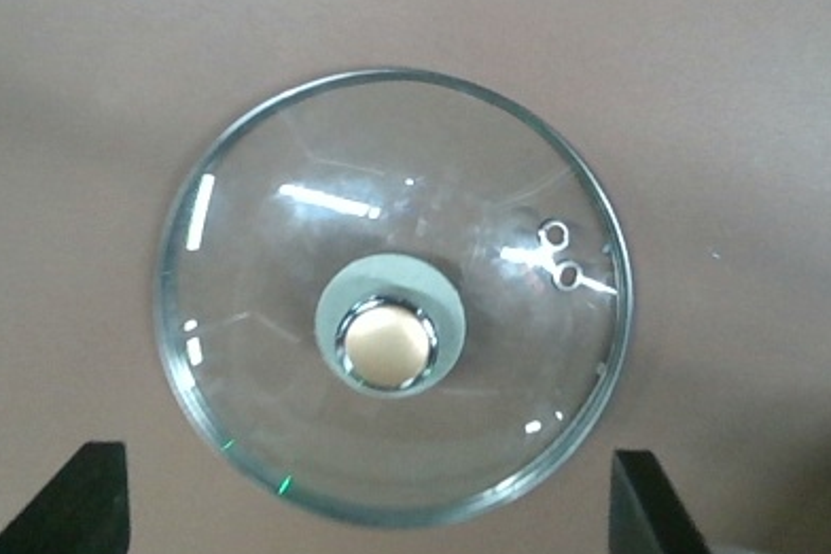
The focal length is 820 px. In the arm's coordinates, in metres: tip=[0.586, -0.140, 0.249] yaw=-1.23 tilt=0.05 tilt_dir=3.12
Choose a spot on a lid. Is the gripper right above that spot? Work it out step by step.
Lid: pixel (395, 285)
Where the gripper would land: (411, 238)
Gap right in the image ≈ -0.007 m
Gap up in the image ≈ -0.013 m
Image right, in the arm's axes = (cos(yaw), sin(yaw)) = (cos(-1.23), sin(-1.23)) = (0.334, -0.942)
Image up, in the arm's axes = (-sin(yaw), cos(yaw)) = (0.942, 0.334)
Move = gap right × image right + gap up × image up = -0.007 × (0.334, -0.942) + (-0.013) × (0.942, 0.334) = (-0.015, 0.002) m
Target = tip + move = (0.586, -0.140) + (-0.015, 0.002) = (0.571, -0.138) m
Length of the move = √((-0.015)² + 0.002²) = 0.015 m
Lined up (within 0.02 m)? 0.015 < 0.02, so yes
